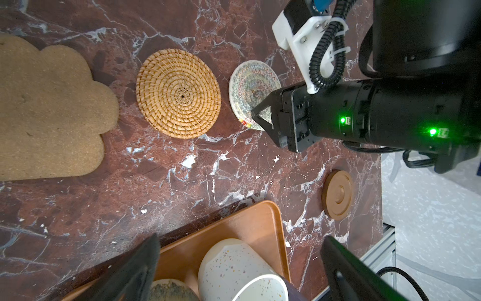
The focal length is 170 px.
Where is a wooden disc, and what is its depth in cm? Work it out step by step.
Location: (337, 194)
Edges: (332, 218), (341, 170)
Size in pixels = sqrt((341 - 332)**2 + (218 - 170)**2) = 49 px
Actual size ~ 10.7 cm
Depth = focal length * actual size / size in pixels = 170 * 10.7 / 49 = 37.1 cm
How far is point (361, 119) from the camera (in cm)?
14.8
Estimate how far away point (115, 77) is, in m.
0.190
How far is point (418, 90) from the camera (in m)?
0.121
